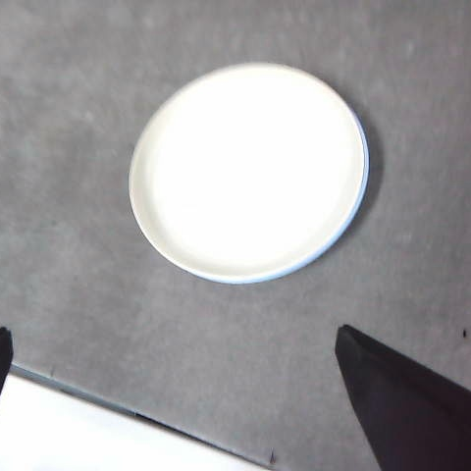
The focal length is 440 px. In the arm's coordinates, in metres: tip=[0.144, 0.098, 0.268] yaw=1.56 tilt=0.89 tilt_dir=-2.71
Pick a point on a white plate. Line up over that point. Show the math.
White plate: at (247, 176)
Spot straight below the gripper: (330, 396)
Error right in the picture ≈ -0.046 m
Error up in the picture ≈ 0.190 m
Picture right, in the arm's axes = (cos(yaw), sin(yaw)) = (cos(1.56), sin(1.56)) = (0.011, 1.000)
Picture up, in the arm's axes = (-sin(yaw), cos(yaw)) = (-1.000, 0.011)
Move = error right · picture right + error up · picture up = -0.046 · (0.011, 1.000) + 0.190 · (-1.000, 0.011) = (-0.191, -0.044) m
New position = tip + move = (0.144, 0.098) + (-0.191, -0.044) = (-0.047, 0.054) m
Distance to move = √((-0.191)² + (-0.044)²) = 0.196 m
Lined up before the move (within 0.02 m)? 0.196 ≥ 0.02, so no
